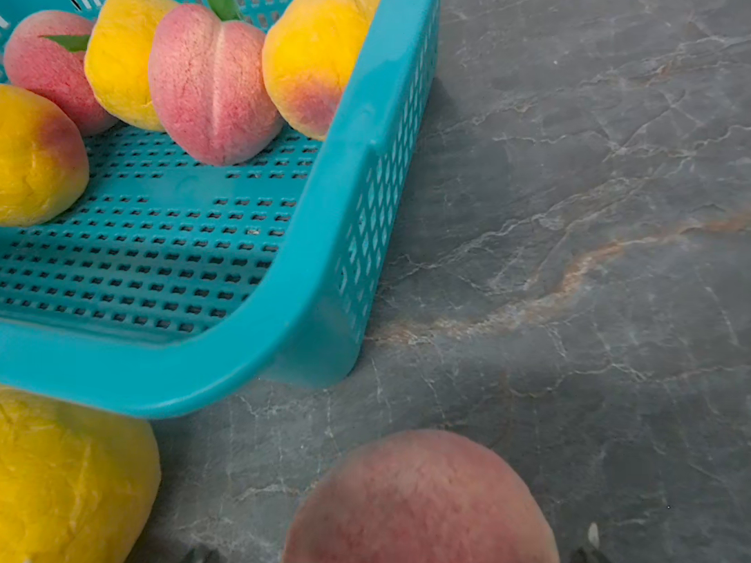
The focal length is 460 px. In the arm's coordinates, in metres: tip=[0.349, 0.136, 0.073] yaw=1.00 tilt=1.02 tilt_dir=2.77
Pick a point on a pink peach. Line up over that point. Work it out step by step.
Pink peach: at (419, 510)
Spot straight below the gripper: (422, 525)
Error right in the picture ≈ -0.001 m
Error up in the picture ≈ 0.003 m
Picture right, in the arm's axes = (cos(yaw), sin(yaw)) = (cos(1.00), sin(1.00)) = (0.540, 0.841)
Picture up, in the arm's axes = (-sin(yaw), cos(yaw)) = (-0.841, 0.540)
Move = error right × picture right + error up × picture up = -0.001 × (0.540, 0.841) + 0.003 × (-0.841, 0.540) = (-0.003, 0.001) m
Goal = tip + move = (0.349, 0.136) + (-0.003, 0.001) = (0.346, 0.137) m
Distance to move = √((-0.003)² + 0.001²) = 0.003 m
Lined up already (within 0.02 m)? 0.003 < 0.02, so yes
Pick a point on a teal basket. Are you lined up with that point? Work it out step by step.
Teal basket: at (30, 345)
Spot straight below the gripper: (422, 525)
Error right in the picture ≈ -0.079 m
Error up in the picture ≈ 0.032 m
Picture right, in the arm's axes = (cos(yaw), sin(yaw)) = (cos(1.00), sin(1.00)) = (0.540, 0.841)
Picture up, in the arm's axes = (-sin(yaw), cos(yaw)) = (-0.841, 0.540)
Move = error right × picture right + error up × picture up = -0.079 × (0.540, 0.841) + 0.032 × (-0.841, 0.540) = (-0.070, -0.049) m
Goal = tip + move = (0.349, 0.136) + (-0.070, -0.049) = (0.279, 0.087) m
Distance to move = √((-0.070)² + (-0.049)²) = 0.085 m
Lined up (within 0.02 m)? 0.085 ≥ 0.02, so no
